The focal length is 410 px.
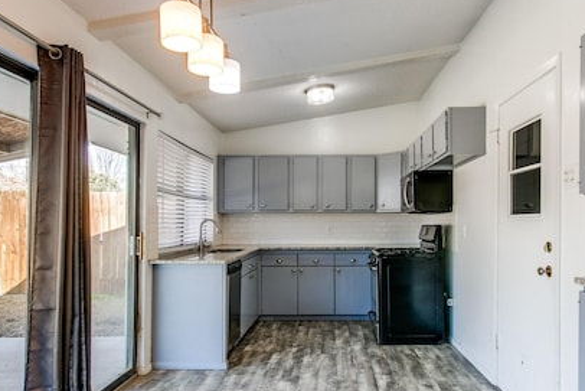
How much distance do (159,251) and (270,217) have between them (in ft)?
7.36

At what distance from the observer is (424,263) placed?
4.09 meters

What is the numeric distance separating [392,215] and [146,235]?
345cm

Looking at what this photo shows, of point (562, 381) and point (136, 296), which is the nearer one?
point (562, 381)

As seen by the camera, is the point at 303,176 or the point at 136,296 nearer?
the point at 136,296

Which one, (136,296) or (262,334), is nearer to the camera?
(136,296)

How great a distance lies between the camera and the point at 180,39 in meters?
1.54

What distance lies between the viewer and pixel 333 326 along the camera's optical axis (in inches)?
191

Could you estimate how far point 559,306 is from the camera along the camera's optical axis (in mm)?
2055

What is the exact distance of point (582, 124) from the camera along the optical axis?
5.86ft

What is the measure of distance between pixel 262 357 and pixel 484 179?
101 inches

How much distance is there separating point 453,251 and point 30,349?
3569mm

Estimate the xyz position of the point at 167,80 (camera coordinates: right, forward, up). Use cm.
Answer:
(-107, 371, 99)

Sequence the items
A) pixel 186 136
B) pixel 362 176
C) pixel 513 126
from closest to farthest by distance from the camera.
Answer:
pixel 513 126 → pixel 186 136 → pixel 362 176

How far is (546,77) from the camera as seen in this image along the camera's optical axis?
2.28 metres

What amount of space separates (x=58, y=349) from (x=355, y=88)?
3.84 metres

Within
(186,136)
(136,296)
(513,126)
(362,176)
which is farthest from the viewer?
(362,176)

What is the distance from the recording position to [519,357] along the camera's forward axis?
253cm

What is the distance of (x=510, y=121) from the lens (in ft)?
9.03

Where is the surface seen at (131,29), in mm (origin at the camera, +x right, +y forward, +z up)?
(-1004, 2735, 1041)

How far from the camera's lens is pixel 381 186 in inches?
215

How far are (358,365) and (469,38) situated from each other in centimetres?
308

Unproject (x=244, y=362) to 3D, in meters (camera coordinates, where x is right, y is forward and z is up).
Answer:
(-0.43, 3.65, -1.52)
